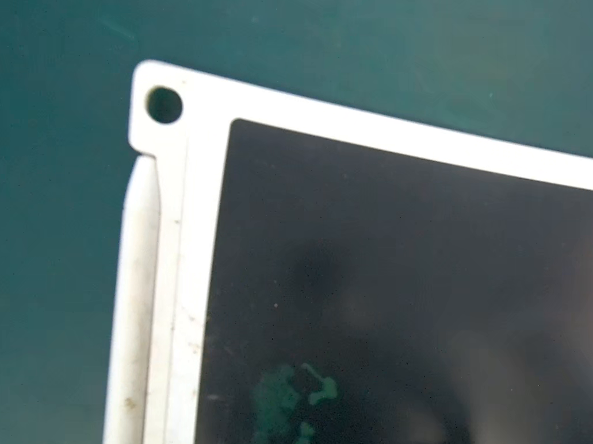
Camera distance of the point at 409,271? 9.8 centimeters
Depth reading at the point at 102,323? 10.4 centimeters
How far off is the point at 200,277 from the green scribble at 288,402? 3.7 centimeters
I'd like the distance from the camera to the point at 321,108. 10.4 centimeters
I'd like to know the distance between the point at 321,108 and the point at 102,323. 7.2 centimeters
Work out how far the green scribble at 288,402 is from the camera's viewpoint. 9.7 centimeters
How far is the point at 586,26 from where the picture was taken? 10.1 centimeters
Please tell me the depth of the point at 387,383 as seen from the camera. 9.6 centimeters
